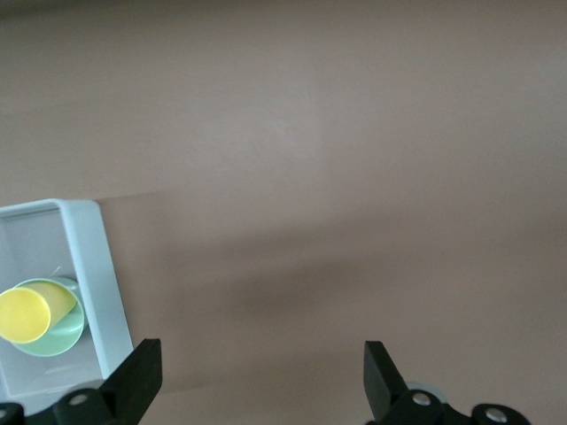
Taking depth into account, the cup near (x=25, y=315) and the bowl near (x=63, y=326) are 0.065 m apart.
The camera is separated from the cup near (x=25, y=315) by 0.446 m.
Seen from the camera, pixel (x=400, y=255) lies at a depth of 0.551 m.
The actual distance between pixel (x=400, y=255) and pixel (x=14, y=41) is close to 0.655 m.
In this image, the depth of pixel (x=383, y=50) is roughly 0.500 m.
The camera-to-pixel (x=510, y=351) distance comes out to 0.572 m.
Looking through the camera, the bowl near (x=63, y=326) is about 0.501 m away.
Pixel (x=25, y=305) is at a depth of 0.445 m.
